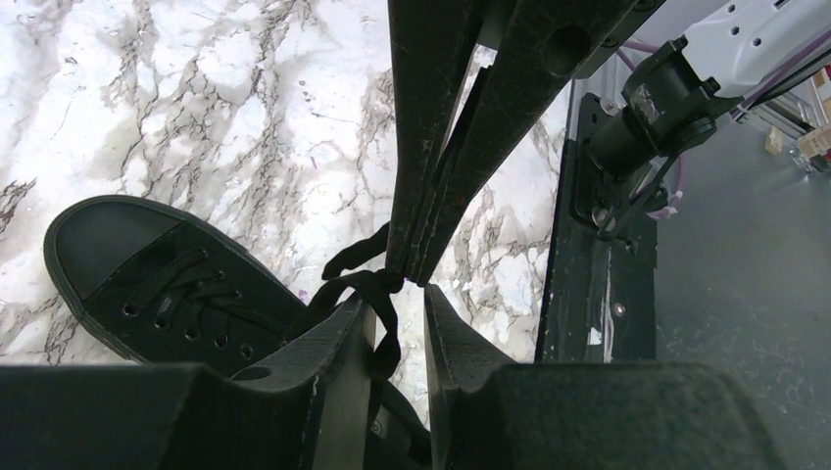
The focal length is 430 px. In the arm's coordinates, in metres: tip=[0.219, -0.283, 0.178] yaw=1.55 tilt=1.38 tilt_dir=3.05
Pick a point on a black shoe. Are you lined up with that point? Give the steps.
Black shoe: pixel (174, 298)
Spot straight below the gripper: (399, 293)
Offset right in the image: about -0.091 m
Offset up in the image: about 0.027 m
Image right, in the arm's axes = (cos(yaw), sin(yaw)) = (cos(1.55), sin(1.55)) = (0.021, 1.000)
Image up, in the arm's axes = (-sin(yaw), cos(yaw)) = (-1.000, 0.021)
Move = offset right * image right + offset up * image up = -0.091 * (0.021, 1.000) + 0.027 * (-1.000, 0.021) = (-0.029, -0.090) m
New position = tip + move = (0.219, -0.283) + (-0.029, -0.090) = (0.190, -0.373) m
Length of the move = sqrt((-0.029)^2 + (-0.090)^2) = 0.095 m
Lined up (within 0.02 m)? 0.095 >= 0.02, so no
